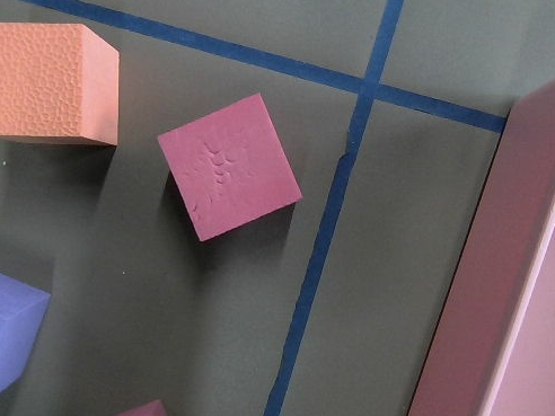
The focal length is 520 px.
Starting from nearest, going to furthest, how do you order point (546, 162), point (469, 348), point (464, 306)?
point (546, 162)
point (469, 348)
point (464, 306)

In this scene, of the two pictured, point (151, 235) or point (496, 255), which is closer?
point (496, 255)

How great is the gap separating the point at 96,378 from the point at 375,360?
0.184 metres

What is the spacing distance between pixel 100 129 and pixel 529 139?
0.785 ft

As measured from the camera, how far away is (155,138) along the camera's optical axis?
1.088 feet

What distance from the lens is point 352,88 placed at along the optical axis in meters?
0.330

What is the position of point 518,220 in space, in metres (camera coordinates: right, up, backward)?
(0.120, -0.006, -0.266)

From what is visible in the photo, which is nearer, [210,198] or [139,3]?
[210,198]

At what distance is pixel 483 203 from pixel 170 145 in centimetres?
19.4

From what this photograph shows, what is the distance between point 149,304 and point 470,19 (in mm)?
273

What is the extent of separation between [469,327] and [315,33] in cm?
19.6

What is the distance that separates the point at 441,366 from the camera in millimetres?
310

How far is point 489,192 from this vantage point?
0.323 metres

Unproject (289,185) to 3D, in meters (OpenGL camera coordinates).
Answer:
(0.006, 0.012, -0.275)

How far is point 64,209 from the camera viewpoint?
334mm

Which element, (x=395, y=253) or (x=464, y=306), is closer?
(x=464, y=306)

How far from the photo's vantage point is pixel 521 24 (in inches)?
12.95

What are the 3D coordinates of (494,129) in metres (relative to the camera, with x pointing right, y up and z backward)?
(0.136, 0.050, -0.333)

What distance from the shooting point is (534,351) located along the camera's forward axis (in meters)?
0.339

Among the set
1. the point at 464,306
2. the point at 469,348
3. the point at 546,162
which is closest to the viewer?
the point at 546,162

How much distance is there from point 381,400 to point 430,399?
0.041 m

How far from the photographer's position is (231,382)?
1.122 ft

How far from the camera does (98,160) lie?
0.332m
